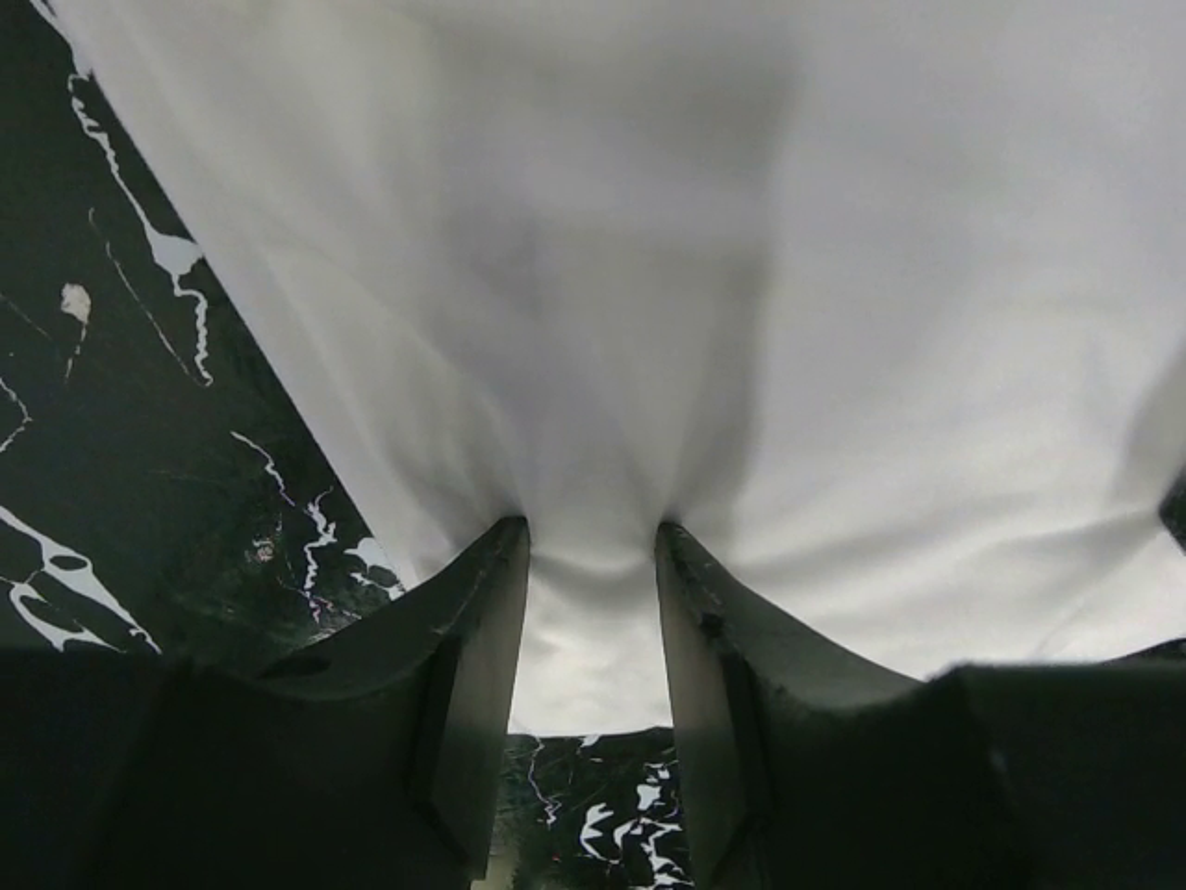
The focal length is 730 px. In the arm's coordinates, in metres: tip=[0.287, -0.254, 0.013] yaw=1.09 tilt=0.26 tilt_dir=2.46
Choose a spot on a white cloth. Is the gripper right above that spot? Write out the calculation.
White cloth: pixel (812, 279)
Spot straight below the gripper: (586, 545)
Gap right in the picture ≈ 0.034 m
Gap up in the picture ≈ 0.061 m
Picture right, in the arm's axes = (cos(yaw), sin(yaw)) = (cos(1.09), sin(1.09)) = (0.462, 0.887)
Picture up, in the arm's axes = (-sin(yaw), cos(yaw)) = (-0.887, 0.462)
Move = gap right × picture right + gap up × picture up = 0.034 × (0.462, 0.887) + 0.061 × (-0.887, 0.462) = (-0.038, 0.058) m
New position = tip + move = (0.287, -0.254) + (-0.038, 0.058) = (0.249, -0.196) m
Distance to move = √((-0.038)² + 0.058²) = 0.069 m
Lined up (within 0.02 m)? 0.069 ≥ 0.02, so no
